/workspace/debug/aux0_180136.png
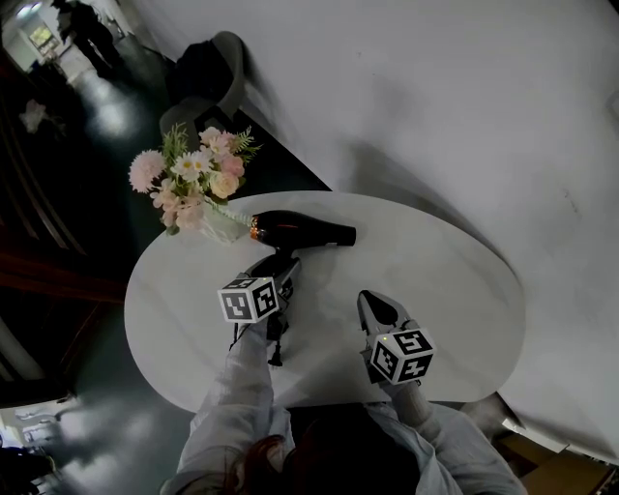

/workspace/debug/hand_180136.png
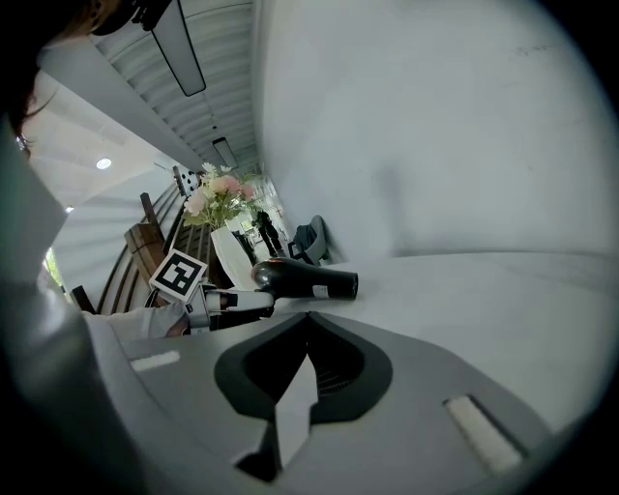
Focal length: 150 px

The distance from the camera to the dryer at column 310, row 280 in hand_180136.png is 249 millimetres.
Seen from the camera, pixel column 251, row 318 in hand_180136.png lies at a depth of 221 millimetres.
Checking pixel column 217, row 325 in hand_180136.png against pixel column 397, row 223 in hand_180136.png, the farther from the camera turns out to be pixel column 397, row 223 in hand_180136.png.
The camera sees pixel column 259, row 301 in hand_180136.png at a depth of 217 millimetres.
